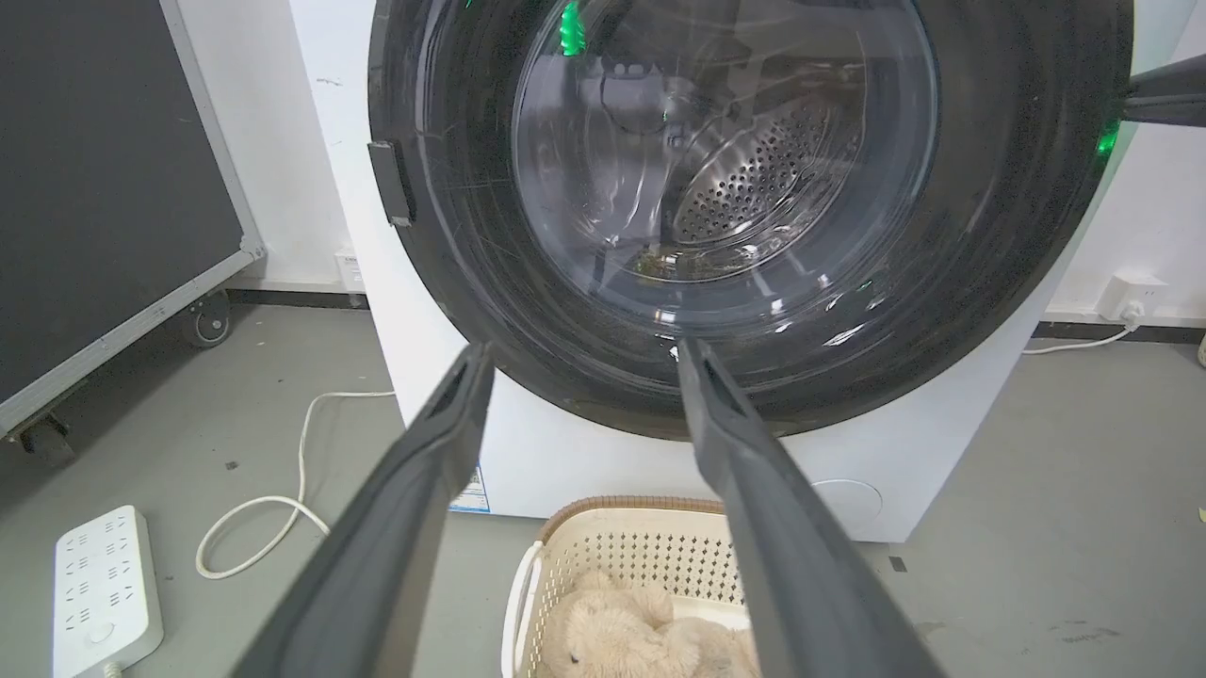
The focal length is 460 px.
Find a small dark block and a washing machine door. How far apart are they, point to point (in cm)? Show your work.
Small dark block: pixel (392, 185), depth: about 33.0 cm
Washing machine door: pixel (744, 199), depth: about 39.5 cm
Offset in the image plane: about 27.4 cm
Depth offset = 39.5 - 33.0 = 6.5 cm
Total distance = sqrt(offset in the image plane^2 + depth offset^2) = sqrt(27.4^2 + 6.5^2) = 28.2 cm
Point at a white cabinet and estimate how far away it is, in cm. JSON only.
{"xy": [942, 453], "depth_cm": 47.4}
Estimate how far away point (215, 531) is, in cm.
62.5
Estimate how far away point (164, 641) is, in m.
0.50
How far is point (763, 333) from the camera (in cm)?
40.6
